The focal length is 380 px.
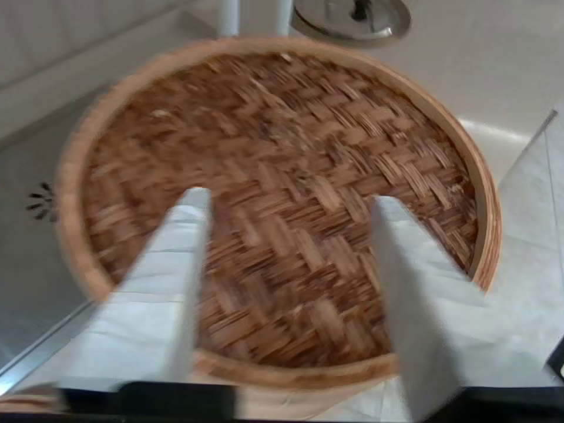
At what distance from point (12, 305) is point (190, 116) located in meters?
0.409

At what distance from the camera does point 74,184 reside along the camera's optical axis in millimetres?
179

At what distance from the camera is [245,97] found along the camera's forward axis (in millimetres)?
247

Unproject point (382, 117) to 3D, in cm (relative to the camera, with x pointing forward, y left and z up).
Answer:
(26.3, -6.7, 6.3)

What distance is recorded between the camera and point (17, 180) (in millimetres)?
549

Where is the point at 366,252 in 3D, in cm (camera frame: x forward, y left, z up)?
(20.2, -4.3, -2.2)

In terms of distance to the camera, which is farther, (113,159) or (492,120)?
(492,120)

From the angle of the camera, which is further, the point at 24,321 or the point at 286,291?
the point at 24,321

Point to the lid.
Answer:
[340, 16]

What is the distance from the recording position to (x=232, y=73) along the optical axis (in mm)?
259

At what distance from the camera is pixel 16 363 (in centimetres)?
40.8

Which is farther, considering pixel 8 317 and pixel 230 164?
pixel 8 317

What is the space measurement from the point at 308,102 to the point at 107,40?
0.574 metres

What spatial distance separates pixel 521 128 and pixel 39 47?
826 millimetres

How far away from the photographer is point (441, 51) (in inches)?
32.44

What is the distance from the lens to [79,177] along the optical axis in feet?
0.600

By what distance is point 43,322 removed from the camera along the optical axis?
0.453 m
